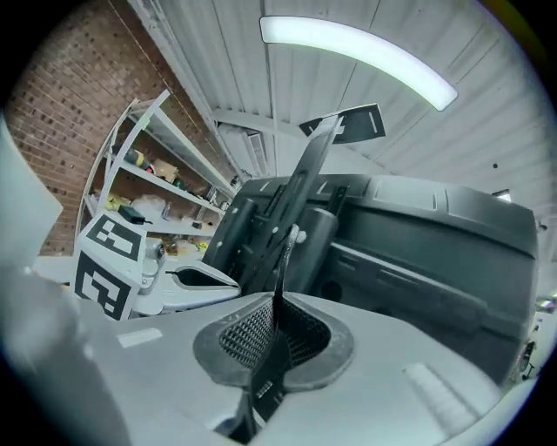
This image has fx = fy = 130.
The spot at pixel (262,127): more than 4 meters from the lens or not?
No

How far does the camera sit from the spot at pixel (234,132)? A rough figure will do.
1.7 meters

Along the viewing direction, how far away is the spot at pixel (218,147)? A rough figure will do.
2.1 meters

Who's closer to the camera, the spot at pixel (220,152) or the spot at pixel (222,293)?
The spot at pixel (222,293)

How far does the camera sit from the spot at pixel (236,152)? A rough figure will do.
2.3 meters

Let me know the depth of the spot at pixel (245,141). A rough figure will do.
1.9 meters

